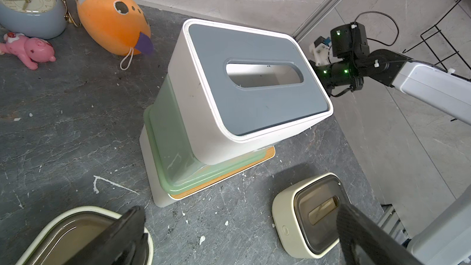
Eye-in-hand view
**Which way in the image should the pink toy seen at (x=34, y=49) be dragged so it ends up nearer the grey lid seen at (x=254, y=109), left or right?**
right

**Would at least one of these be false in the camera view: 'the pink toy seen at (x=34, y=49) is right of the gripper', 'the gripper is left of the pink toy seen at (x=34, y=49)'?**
yes

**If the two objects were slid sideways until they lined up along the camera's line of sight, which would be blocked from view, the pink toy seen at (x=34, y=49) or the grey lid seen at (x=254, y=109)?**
the pink toy

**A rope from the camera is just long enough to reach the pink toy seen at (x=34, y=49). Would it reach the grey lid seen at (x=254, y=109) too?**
yes

